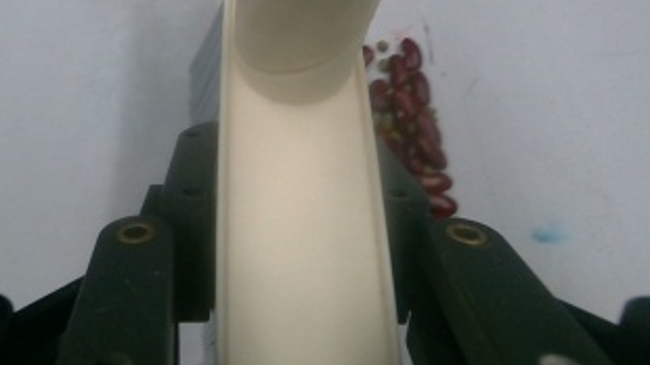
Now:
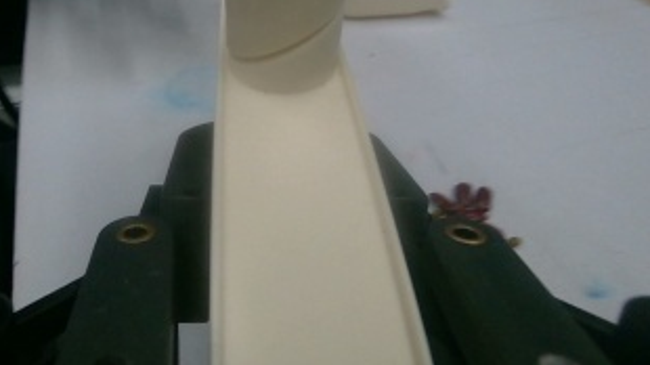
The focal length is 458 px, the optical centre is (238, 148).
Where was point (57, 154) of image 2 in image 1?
out of view
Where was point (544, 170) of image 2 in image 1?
[568, 78]
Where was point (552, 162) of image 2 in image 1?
[587, 69]
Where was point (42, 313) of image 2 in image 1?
on the gripper
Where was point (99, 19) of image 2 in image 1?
out of view
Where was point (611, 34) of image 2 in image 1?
out of view
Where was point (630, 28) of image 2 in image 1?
out of view
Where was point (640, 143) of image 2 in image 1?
out of view
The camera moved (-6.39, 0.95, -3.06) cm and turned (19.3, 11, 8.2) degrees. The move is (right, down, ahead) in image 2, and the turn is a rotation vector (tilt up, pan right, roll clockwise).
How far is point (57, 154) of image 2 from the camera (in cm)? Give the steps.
Same point in image 1: out of view, so can't triangulate
Estimated depth ~ 22.9 cm
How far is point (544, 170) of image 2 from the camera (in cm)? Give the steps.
Same point in image 1: (568, 78)
Lens distortion: small
With the camera's turn undone = (568, 78) rotated by (-19.3, -11, -8.2) degrees = (446, 197)
Shift in x = 446 - 544 = -98 px
Pixels from centre = 446 - 238 = 208 px
Depth = (focal length * move right - pixels from centre * move ahead) / shift = (458 * (-6.39) - 208 * (-3.06)) / (-98) = (-2926.62 - (-636.48)) / (-98) = -2290.14 / (-98) = 23.4 cm
